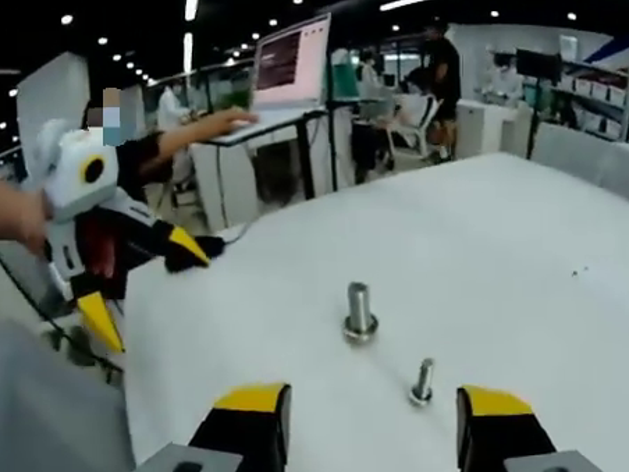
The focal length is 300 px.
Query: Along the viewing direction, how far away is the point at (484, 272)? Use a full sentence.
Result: The scene depth at the point at (484, 272) is 34.2 cm.
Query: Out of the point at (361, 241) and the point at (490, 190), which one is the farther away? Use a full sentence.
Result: Comparing how far the point at (361, 241) and the point at (490, 190) are from the camera, the farther is the point at (490, 190).
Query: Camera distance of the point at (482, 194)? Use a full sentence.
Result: The estimated depth of the point at (482, 194) from the camera is 56.5 cm.
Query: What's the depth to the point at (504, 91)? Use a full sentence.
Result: The picture puts the point at (504, 91) at a depth of 286.1 cm.
